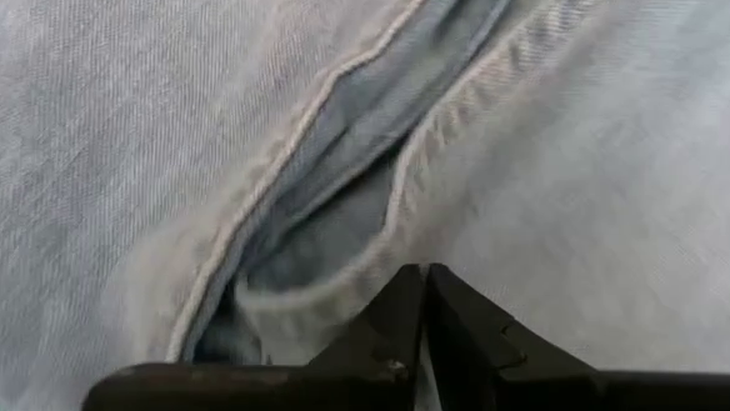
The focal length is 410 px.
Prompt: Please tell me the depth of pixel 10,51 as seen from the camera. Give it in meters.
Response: Pixel 10,51 lies at roughly 0.102 meters from the camera.

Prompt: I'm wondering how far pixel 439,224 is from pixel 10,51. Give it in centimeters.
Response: The distance of pixel 10,51 from pixel 439,224 is about 11.8 centimeters.

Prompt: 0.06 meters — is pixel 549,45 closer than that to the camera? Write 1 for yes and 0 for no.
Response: 0

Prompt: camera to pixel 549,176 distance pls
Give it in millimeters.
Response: From the lens, pixel 549,176 is about 118 millimeters away.

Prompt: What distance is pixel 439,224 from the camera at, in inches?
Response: Seen from the camera, pixel 439,224 lies at a depth of 4.4 inches.

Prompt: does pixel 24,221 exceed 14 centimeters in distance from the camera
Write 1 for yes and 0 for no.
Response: 0

